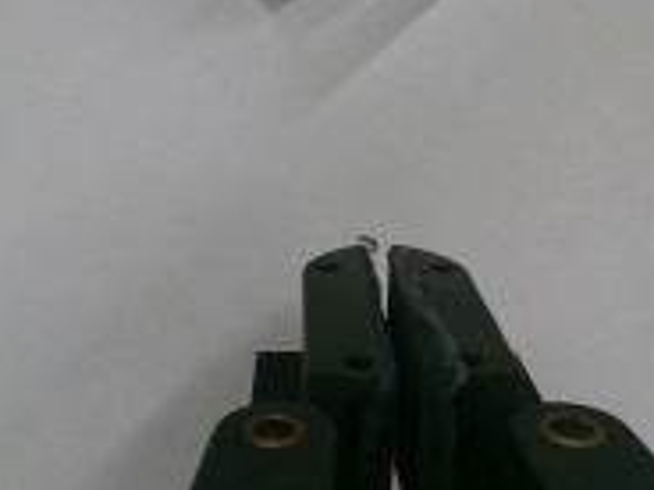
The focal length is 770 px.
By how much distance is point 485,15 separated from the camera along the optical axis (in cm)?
18.3

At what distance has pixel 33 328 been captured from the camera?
0.467 ft

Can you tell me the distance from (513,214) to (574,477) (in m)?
0.096

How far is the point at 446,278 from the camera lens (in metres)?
0.102

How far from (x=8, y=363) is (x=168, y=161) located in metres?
0.051

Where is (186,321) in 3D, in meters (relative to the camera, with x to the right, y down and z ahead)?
(-0.026, 0.014, 0.144)

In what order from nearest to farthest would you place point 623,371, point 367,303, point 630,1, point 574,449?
point 574,449 < point 367,303 < point 623,371 < point 630,1

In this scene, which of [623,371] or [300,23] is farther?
[300,23]

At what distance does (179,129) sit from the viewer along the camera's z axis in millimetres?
165

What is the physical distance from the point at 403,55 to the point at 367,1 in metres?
0.017

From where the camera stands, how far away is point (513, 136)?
0.546 ft

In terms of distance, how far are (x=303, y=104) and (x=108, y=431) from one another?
80 millimetres

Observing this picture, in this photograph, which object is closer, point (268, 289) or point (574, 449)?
point (574, 449)

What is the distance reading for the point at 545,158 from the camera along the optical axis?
6.45 inches

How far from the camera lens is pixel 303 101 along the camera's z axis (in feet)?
0.556

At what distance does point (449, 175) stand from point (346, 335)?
3.09 inches

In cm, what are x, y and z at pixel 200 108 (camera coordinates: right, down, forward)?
(-2.7, -2.9, 16.8)

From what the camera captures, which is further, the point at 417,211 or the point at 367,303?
the point at 417,211

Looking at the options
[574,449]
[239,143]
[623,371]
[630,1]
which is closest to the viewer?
[574,449]

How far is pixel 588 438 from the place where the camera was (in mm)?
72

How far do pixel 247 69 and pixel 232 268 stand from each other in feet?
0.161

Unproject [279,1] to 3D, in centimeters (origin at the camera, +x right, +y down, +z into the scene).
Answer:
(-1.1, -5.6, 18.3)

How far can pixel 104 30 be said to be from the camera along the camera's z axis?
178 millimetres
